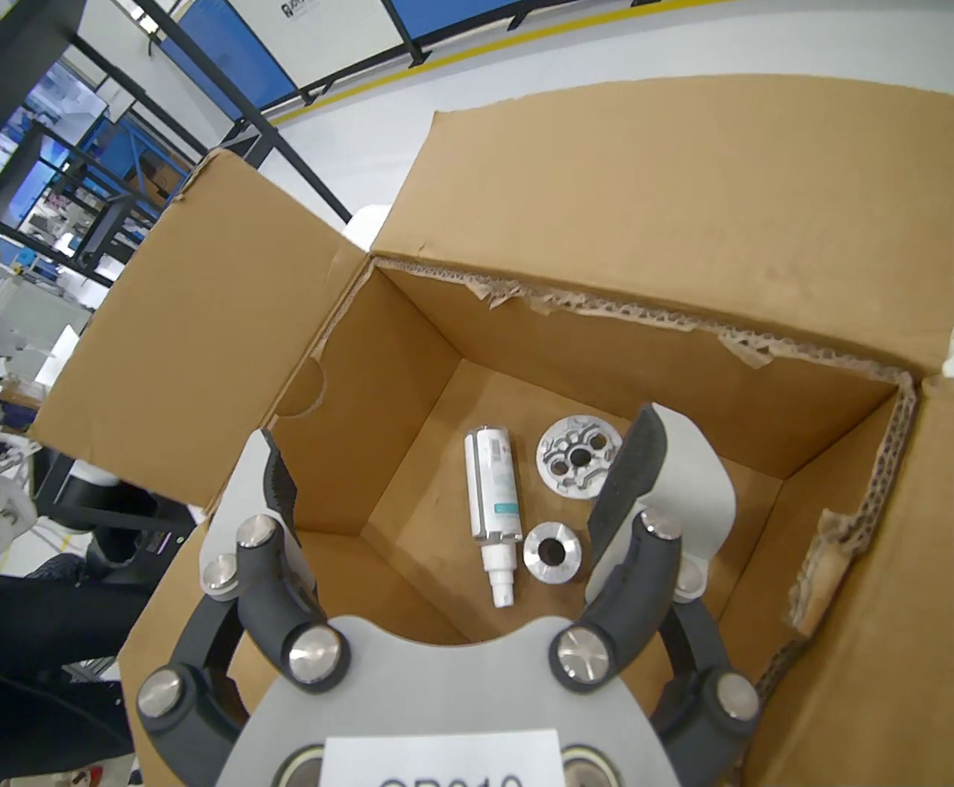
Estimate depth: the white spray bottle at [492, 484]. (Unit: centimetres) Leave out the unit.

28.4

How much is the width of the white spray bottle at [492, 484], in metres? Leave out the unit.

0.039

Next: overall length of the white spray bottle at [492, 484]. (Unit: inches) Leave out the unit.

5.3

